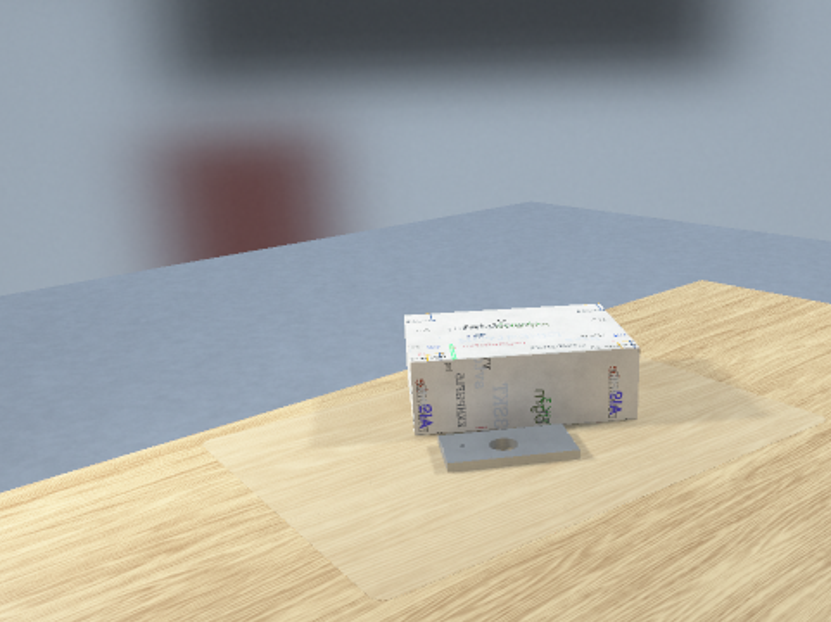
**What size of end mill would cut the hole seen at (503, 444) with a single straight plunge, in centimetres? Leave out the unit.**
2.6

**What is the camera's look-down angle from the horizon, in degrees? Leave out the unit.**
15

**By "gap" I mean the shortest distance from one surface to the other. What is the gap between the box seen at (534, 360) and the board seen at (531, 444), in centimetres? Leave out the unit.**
1.7

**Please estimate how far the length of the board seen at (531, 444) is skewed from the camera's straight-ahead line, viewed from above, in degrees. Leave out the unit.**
85

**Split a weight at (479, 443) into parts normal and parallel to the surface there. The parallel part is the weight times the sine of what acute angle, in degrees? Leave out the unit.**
1

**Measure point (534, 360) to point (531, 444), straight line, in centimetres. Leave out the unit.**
8.3

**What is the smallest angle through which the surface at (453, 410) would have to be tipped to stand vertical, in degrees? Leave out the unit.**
0

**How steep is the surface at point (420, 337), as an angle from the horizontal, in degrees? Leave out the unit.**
0

